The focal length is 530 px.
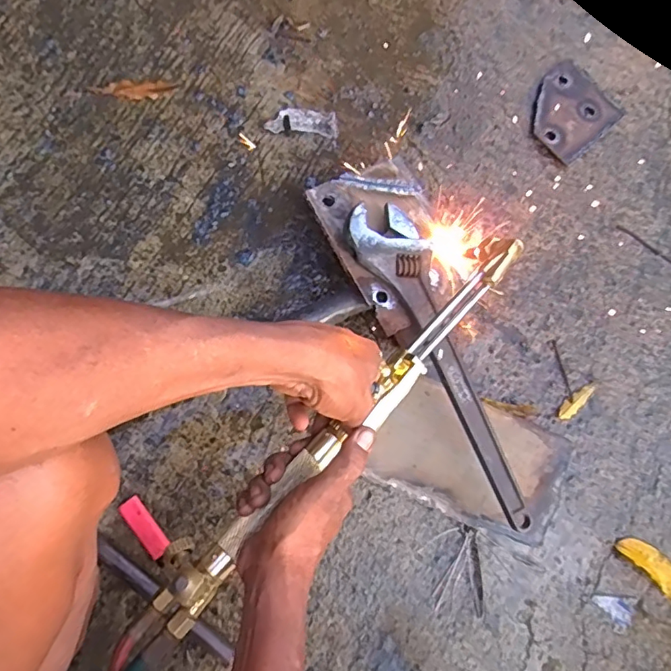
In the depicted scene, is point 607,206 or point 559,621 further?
point 607,206

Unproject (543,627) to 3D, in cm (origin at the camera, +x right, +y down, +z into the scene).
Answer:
(22.5, 31.6, 57.2)

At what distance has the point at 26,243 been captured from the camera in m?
0.608

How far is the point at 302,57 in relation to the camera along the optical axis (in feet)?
2.275

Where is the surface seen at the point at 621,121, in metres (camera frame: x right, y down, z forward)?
(0.382, -0.286, 0.706)

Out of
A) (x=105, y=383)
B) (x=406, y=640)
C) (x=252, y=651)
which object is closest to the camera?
(x=105, y=383)

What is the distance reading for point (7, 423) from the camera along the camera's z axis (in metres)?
0.222

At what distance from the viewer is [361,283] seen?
0.575 metres

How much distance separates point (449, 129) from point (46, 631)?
66.4 centimetres

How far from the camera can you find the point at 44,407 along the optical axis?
0.758 ft

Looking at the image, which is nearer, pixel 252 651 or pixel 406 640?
pixel 252 651

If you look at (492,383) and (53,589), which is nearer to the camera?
(53,589)

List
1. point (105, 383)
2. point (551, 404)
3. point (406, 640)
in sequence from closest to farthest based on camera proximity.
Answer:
point (105, 383) < point (406, 640) < point (551, 404)

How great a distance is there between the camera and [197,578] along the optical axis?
398 mm

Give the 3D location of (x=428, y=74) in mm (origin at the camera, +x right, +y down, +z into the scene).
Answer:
(125, -348, 706)

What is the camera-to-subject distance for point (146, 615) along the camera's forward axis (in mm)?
416

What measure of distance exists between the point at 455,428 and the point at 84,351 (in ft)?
1.491

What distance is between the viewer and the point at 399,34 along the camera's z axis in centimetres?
71.3

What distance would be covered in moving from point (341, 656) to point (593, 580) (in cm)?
28.5

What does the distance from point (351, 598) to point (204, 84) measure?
63.8 cm

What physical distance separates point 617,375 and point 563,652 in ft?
1.040

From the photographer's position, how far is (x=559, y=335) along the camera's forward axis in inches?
25.53

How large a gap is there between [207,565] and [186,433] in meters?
0.188
